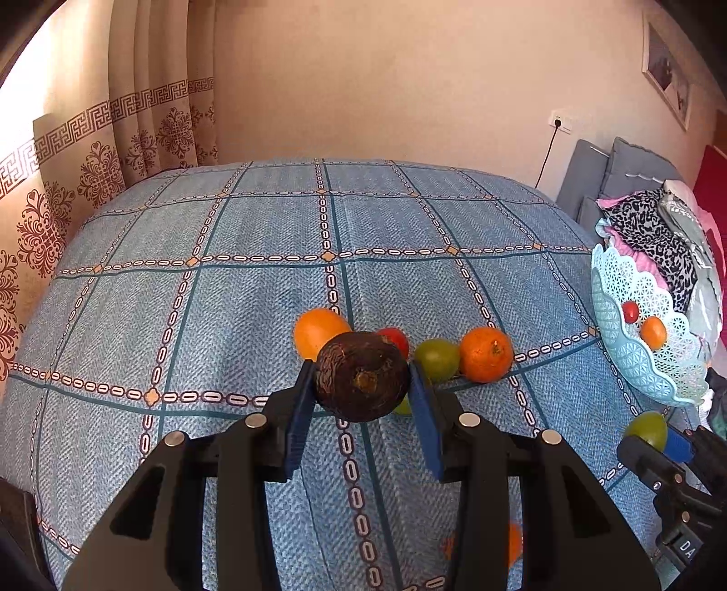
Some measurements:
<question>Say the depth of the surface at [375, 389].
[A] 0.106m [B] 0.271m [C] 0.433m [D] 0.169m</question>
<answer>A</answer>
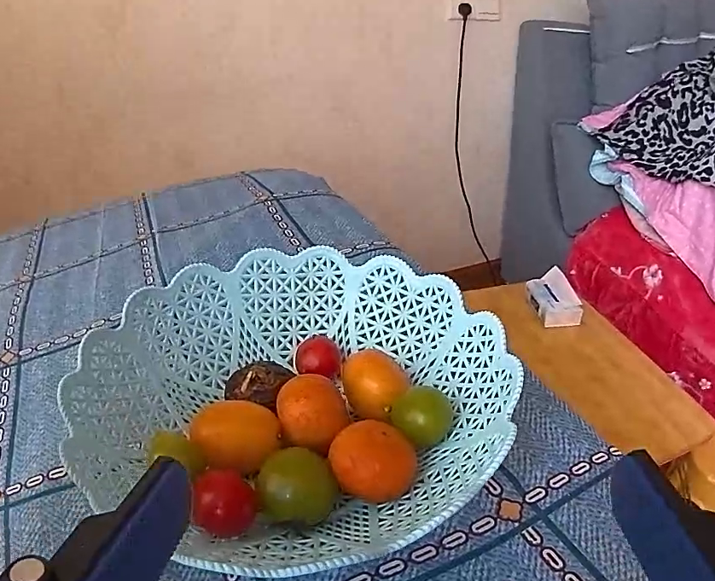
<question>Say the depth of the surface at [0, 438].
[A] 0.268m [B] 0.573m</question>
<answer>A</answer>
